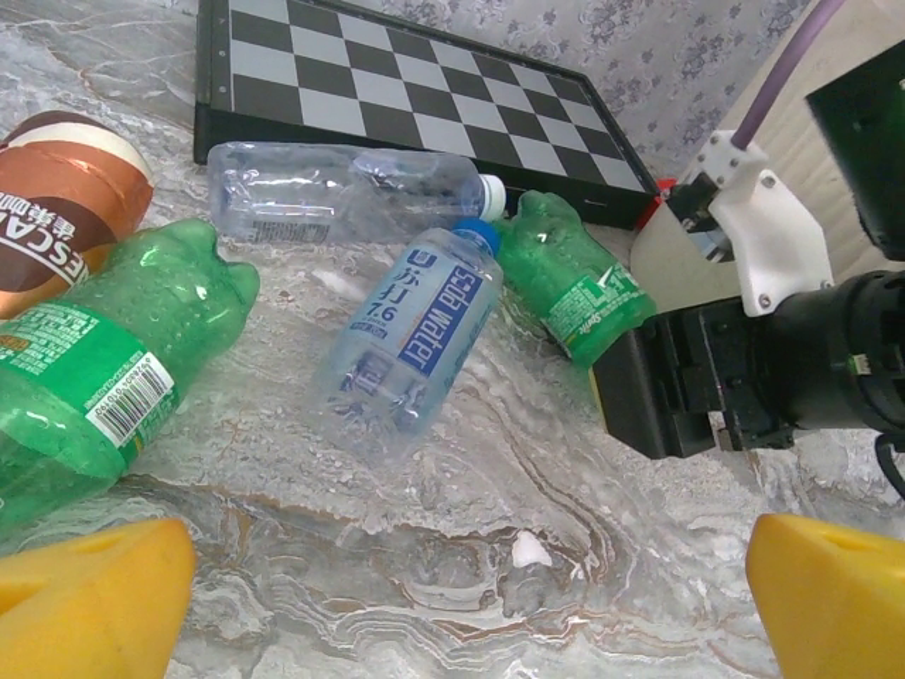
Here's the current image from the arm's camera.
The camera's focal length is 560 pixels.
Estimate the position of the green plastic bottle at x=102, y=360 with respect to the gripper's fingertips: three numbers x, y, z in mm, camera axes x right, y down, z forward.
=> (-122, -28, 93)
